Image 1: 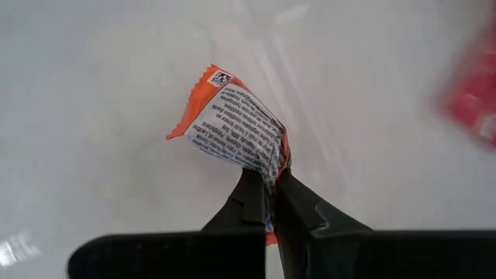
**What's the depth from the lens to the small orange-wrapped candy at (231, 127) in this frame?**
9.2 cm

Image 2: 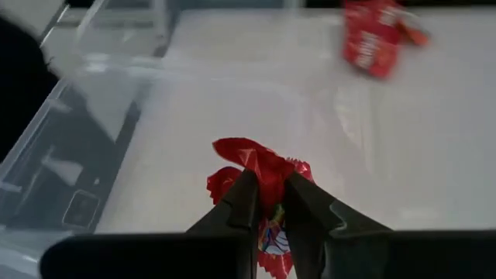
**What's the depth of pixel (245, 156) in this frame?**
10.5 cm

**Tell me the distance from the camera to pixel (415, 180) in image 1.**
16.7 cm

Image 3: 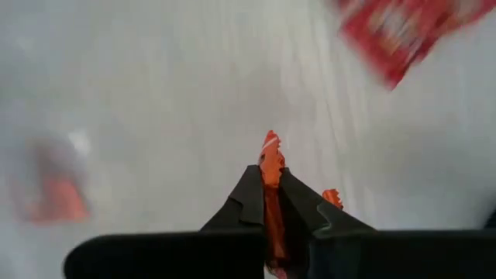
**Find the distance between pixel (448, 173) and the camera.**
25.4 cm

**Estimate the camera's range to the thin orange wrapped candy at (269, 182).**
9.1 cm

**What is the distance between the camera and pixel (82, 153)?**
27.8 cm

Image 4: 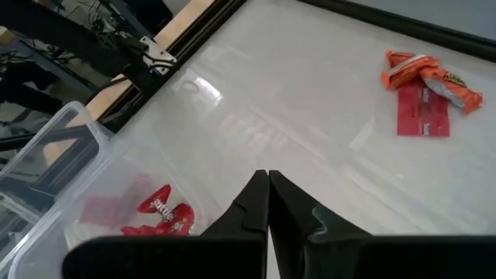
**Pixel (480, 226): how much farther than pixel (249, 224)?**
22.3 cm

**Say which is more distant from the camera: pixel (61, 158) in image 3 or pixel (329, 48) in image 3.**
pixel (61, 158) in image 3

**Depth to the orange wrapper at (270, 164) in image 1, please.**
9.4 cm

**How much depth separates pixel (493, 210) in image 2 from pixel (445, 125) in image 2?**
5.2 cm

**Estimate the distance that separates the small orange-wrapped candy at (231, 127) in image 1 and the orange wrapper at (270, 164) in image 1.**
2.0 cm

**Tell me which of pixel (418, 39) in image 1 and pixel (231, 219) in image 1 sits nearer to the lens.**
pixel (231, 219) in image 1

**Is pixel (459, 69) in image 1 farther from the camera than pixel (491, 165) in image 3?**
no

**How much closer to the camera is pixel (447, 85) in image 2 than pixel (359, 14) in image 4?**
10.5 cm

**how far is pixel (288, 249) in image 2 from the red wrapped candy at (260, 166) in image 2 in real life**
3.7 cm

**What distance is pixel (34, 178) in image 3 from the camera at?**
28.9 cm

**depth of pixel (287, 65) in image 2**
42.1 cm

